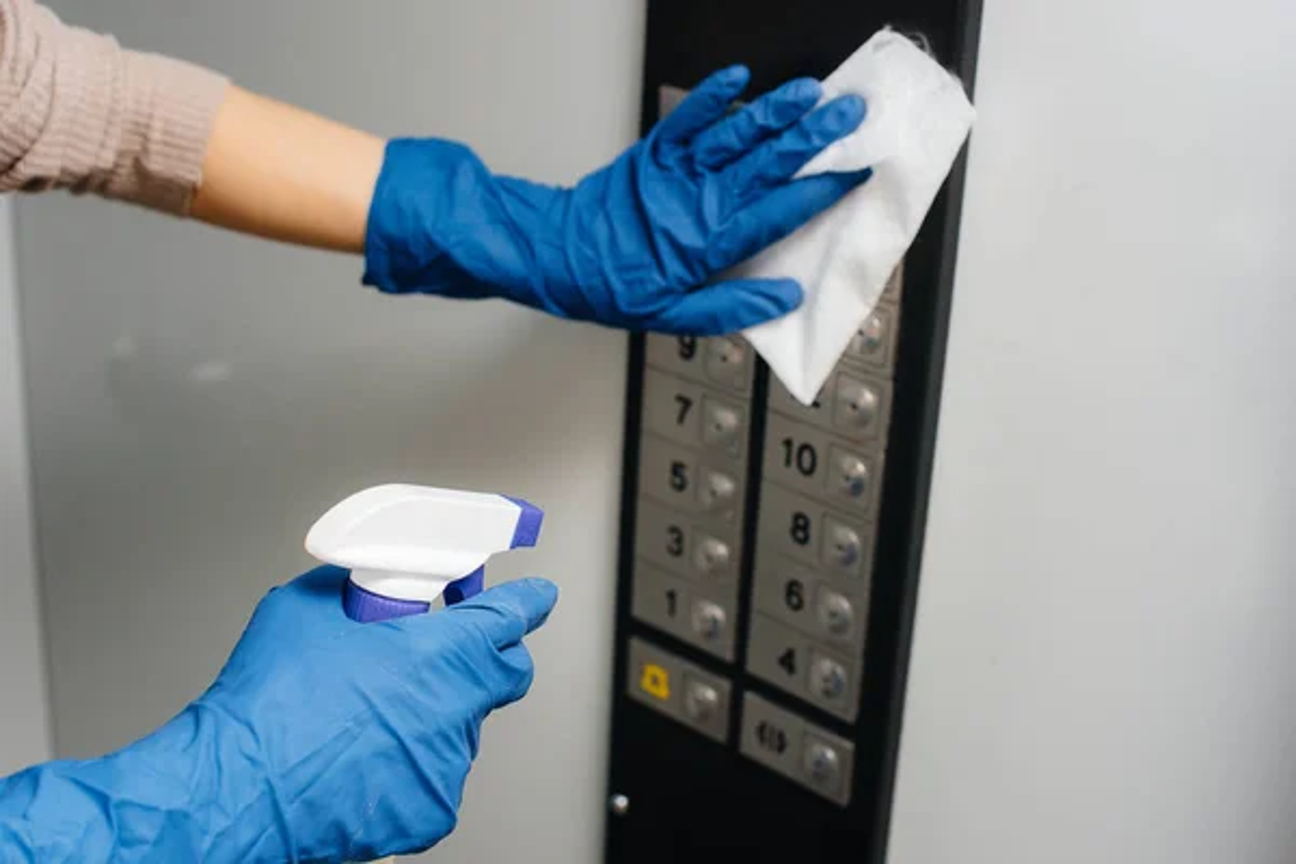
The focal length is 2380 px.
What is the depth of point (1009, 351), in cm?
117.6
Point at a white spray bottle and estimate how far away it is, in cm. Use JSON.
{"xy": [417, 545], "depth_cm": 106.2}
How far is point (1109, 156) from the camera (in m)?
1.11
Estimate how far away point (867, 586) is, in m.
1.26
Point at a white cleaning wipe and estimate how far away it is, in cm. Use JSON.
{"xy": [871, 212], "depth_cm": 115.3}
